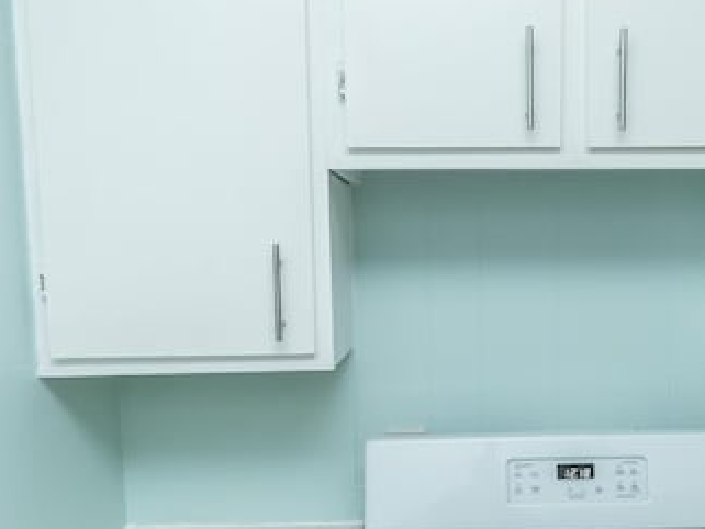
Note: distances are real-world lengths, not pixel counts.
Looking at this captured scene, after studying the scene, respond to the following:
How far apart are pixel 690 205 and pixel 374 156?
26.8 inches

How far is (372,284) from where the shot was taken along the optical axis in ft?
5.22

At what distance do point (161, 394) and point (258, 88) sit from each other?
68 centimetres

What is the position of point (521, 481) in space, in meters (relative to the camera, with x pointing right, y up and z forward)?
(0.30, -0.39, 1.38)

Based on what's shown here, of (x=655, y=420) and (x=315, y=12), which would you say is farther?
(x=655, y=420)

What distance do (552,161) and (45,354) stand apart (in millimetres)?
856

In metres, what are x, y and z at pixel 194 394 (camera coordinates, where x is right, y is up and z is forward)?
(-0.31, -0.26, 1.63)

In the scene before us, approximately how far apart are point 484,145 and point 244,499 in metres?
0.87

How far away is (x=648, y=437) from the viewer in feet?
4.50

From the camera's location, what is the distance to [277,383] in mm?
1612

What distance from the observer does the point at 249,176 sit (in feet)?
4.22

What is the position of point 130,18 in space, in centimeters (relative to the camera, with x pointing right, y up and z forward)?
(-32, 36, 129)

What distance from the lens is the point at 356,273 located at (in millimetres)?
1595

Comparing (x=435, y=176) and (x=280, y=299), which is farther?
(x=435, y=176)

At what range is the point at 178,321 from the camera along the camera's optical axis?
4.29ft

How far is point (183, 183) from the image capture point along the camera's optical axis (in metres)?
1.30

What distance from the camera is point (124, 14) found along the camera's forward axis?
130cm

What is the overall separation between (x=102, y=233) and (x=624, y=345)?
0.97 meters

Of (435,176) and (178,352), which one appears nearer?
(178,352)

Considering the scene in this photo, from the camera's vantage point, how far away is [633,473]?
1358mm

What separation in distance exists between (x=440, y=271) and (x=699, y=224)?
0.53 m
